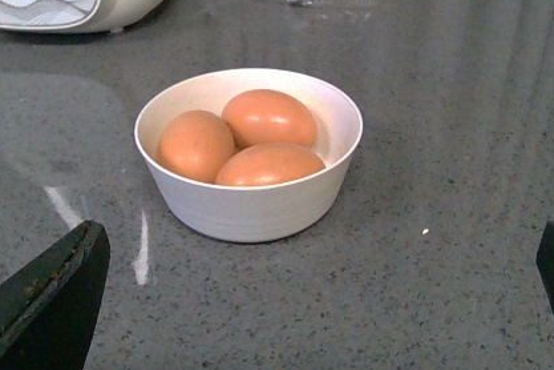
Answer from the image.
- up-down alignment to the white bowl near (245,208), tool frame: 8cm down
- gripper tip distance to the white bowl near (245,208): 14cm
